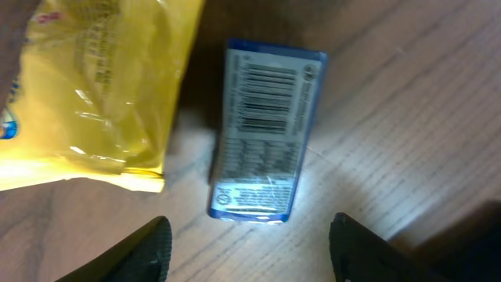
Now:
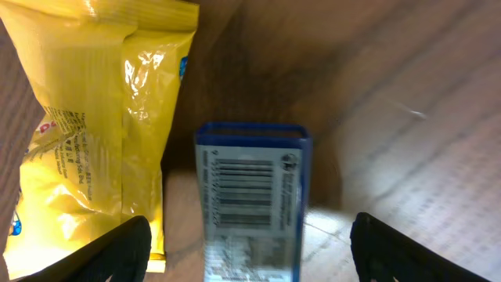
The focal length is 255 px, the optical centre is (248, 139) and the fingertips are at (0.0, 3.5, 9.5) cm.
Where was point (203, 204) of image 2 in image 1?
[228, 109]
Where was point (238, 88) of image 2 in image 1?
[257, 8]
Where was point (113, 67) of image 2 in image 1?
out of view
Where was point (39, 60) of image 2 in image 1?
out of view
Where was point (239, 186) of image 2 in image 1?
[264, 91]
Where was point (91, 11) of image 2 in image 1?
out of view
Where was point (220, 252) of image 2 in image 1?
[237, 156]
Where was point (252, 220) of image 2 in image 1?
[270, 125]
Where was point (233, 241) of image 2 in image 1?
[250, 145]
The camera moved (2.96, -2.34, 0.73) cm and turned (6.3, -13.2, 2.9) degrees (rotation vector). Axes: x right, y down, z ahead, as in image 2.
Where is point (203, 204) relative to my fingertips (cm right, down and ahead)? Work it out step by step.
Match in image 1: (228, 109)
Lens distortion: small
Corrected for the turn = (228, 109) rotated by (-6.3, 13.2, -2.9) degrees = (286, 137)
Disparity in x = 286 - 203 = 83 px
Pixels from centre = 286 - 248 = 38 px
Depth = (focal length * move right - pixels from centre * move ahead) / disparity = (255 * 2.96 - 38 * 0.73) / 83 = (754.8 - 27.74) / 83 = 727.06 / 83 = 8.8 cm
Right of the camera = (x - centre x) * depth / focal length = (203 - 248) * 8.8 / 255 = -1.6 cm
Down from the camera = (y - centre y) * depth / focal length = (204 - 139) * 8.8 / 255 = 2.2 cm
From the fingertips = (right, down, depth) - fingertips = (-1.6, 2.2, 8.8) - (0.0, 3.5, 9.5) = (-1.6, -1.3, -0.7) cm
Between the fingers? maybe
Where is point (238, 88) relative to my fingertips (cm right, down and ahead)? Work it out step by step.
Match in image 1: (257, 8)
Lens distortion: small
Corrected for the turn = (257, 8) rotated by (-6.3, 13.2, -2.9) degrees = (310, 37)
Disparity in x = 310 - 238 = 72 px
Pixels from centre = 310 - 248 = 62 px
Depth = (focal length * move right - pixels from centre * move ahead) / disparity = (255 * 2.96 - 62 * 0.73) / 72 = (754.8 - 45.26) / 72 = 709.54 / 72 = 9.9 cm
Right of the camera = (x - centre x) * depth / focal length = (238 - 248) * 9.9 / 255 = -0.4 cm
Down from the camera = (y - centre y) * depth / focal length = (88 - 139) * 9.9 / 255 = -2.0 cm
From the fingertips = (right, down, depth) - fingertips = (-0.4, -2.0, 9.9) - (0.0, 3.5, 9.5) = (-0.4, -5.5, 0.4) cm
Between the fingers? no
